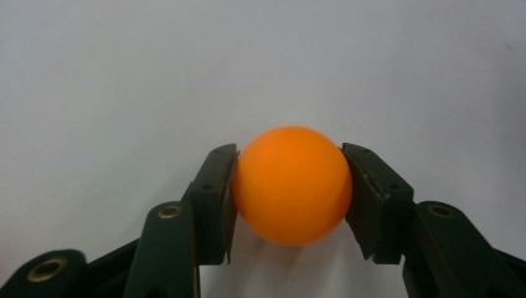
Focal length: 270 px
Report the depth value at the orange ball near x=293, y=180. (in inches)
That's 2.7 inches.
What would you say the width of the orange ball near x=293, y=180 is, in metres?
Probably around 0.034 metres.
